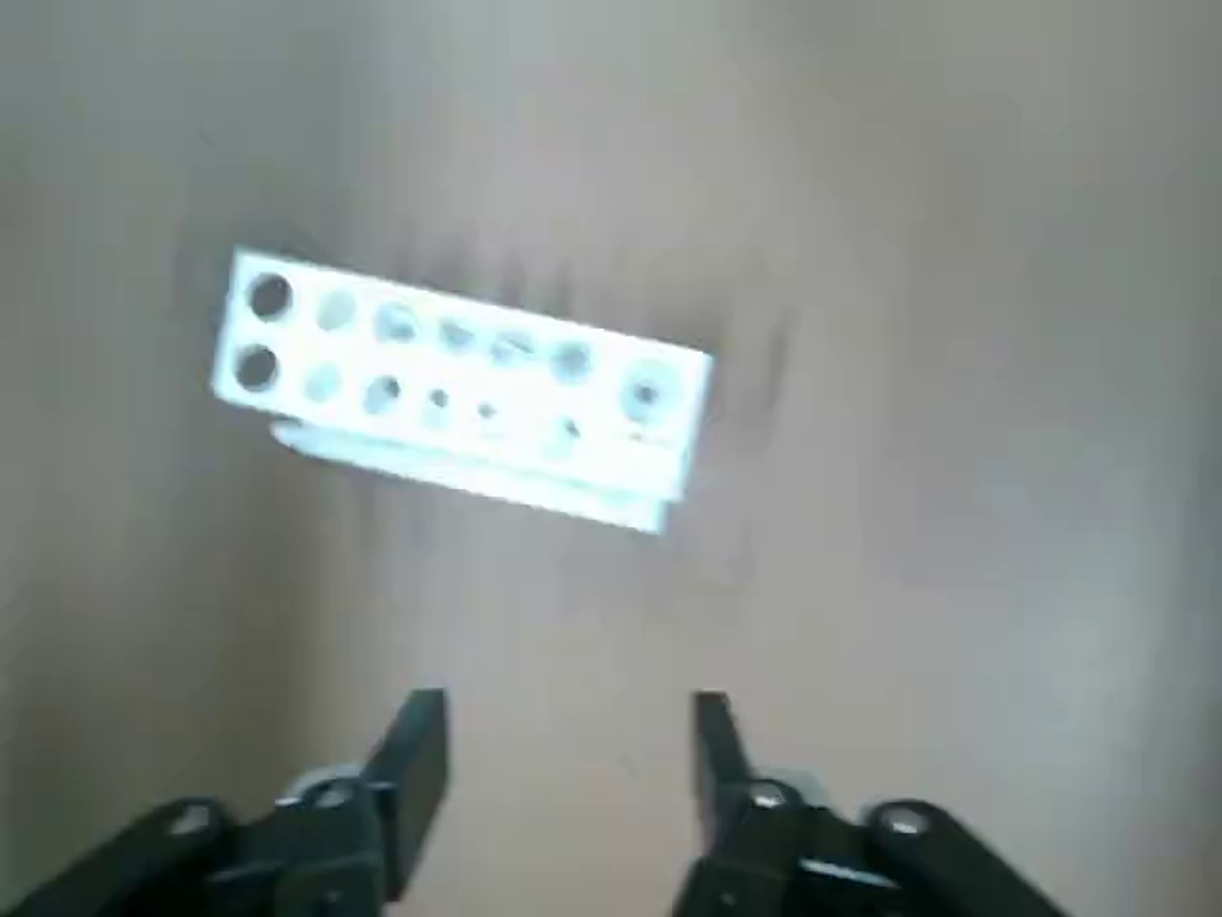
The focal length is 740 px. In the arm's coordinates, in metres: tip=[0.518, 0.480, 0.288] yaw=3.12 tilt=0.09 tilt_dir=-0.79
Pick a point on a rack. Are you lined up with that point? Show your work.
Rack: at (461, 390)
Going straight down, the gripper lands at: (631, 531)
Gap right in the picture ≈ -0.077 m
Gap up in the picture ≈ 0.078 m
Picture right, in the arm's axes = (cos(yaw), sin(yaw)) = (cos(3.12), sin(3.12)) = (-1.000, 0.022)
Picture up, in the arm's axes = (-sin(yaw), cos(yaw)) = (-0.022, -1.000)
Move = gap right × picture right + gap up × picture up = -0.077 × (-1.000, 0.022) + 0.078 × (-0.022, -1.000) = (0.075, -0.080) m
Target = tip + move = (0.518, 0.480) + (0.075, -0.080) = (0.593, 0.400) m
Length of the move = √(0.075² + (-0.080)²) = 0.110 m
Lined up (within 0.02 m)? 0.110 ≥ 0.02, so no
